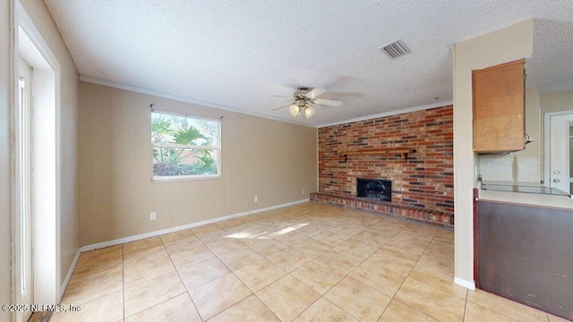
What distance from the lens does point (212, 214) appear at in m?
3.69

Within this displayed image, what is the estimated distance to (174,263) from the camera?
7.42 ft

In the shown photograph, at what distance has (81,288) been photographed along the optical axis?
1.81m

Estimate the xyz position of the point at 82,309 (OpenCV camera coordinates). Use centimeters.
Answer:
(-164, 120, 156)

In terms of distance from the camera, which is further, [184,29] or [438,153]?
[438,153]

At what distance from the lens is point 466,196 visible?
5.88ft

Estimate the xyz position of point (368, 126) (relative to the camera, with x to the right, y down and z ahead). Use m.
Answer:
(2.00, -0.84, 4.74)

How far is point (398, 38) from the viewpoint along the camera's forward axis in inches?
69.8

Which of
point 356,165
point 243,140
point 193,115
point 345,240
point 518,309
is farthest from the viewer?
point 356,165

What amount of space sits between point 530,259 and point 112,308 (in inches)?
133

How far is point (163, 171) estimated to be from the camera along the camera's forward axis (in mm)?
3201

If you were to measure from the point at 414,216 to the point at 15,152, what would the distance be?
15.6ft

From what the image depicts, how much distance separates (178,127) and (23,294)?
2.46 m

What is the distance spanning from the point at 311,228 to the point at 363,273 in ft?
4.56

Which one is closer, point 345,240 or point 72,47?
point 72,47

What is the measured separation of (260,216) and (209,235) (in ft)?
4.18

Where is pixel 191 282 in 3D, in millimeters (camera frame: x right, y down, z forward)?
(-936, 1190, 1906)

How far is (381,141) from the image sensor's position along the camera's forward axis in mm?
4500

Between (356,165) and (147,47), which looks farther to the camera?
(356,165)

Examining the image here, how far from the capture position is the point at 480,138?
1.72 metres

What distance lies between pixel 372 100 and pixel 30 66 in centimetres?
412

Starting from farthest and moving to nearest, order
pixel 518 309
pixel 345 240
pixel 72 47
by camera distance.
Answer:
pixel 345 240
pixel 72 47
pixel 518 309

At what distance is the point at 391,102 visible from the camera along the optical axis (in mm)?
3654
